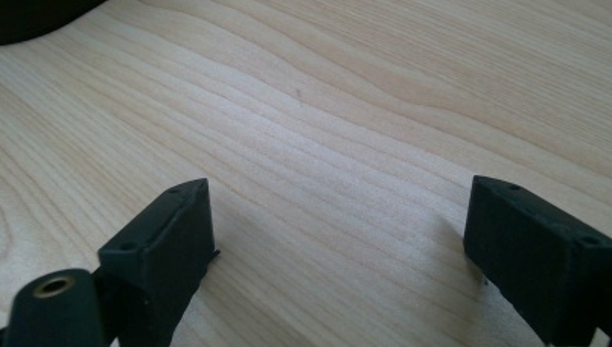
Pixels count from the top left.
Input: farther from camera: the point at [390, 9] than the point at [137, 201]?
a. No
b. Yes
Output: b
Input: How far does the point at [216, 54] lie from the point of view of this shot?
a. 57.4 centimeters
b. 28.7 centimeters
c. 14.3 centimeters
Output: c
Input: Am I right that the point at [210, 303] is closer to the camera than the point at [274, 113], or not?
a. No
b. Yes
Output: b
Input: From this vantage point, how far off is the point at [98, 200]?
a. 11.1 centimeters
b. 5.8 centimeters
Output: a
